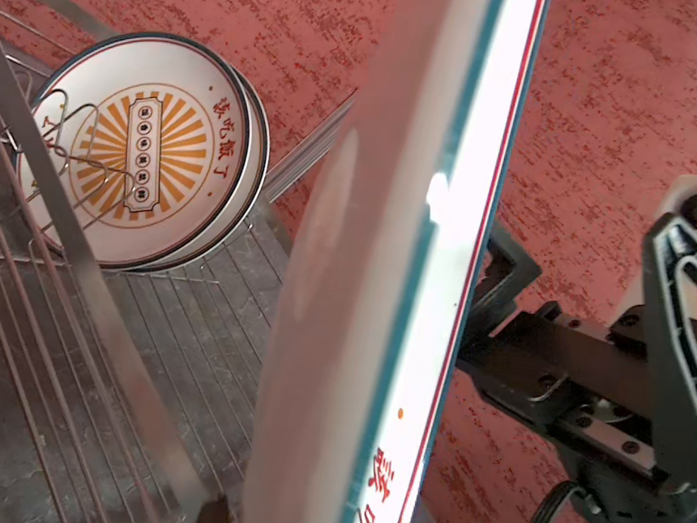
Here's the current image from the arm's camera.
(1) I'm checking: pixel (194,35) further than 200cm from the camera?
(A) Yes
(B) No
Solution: B
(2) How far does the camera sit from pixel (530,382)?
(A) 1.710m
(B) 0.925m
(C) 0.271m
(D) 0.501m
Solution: C
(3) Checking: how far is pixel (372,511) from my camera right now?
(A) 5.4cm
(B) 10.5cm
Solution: B
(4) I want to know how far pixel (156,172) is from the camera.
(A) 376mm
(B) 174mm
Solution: A
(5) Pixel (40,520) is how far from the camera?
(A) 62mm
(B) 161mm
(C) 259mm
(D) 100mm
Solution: C
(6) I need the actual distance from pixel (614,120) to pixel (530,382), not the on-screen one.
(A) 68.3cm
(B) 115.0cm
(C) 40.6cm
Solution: A
